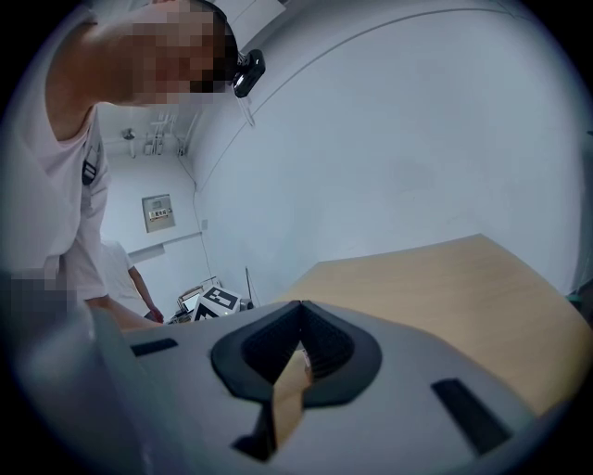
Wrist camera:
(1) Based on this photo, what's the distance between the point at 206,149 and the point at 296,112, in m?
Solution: Roughly 1.441m
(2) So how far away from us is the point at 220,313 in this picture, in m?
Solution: Roughly 0.183m
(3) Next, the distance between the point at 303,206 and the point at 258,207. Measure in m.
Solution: Roughly 0.448m
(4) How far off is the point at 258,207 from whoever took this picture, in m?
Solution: Roughly 1.167m
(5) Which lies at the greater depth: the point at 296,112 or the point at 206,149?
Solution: The point at 206,149
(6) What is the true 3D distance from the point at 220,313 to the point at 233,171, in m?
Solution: Roughly 1.415m
